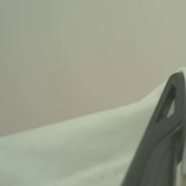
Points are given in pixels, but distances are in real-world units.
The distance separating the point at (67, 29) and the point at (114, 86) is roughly 72 mm.
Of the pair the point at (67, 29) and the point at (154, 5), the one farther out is the point at (67, 29).
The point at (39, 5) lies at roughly 307 mm from the camera.
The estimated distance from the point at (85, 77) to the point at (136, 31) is 70 mm.
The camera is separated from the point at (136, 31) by 273 mm.
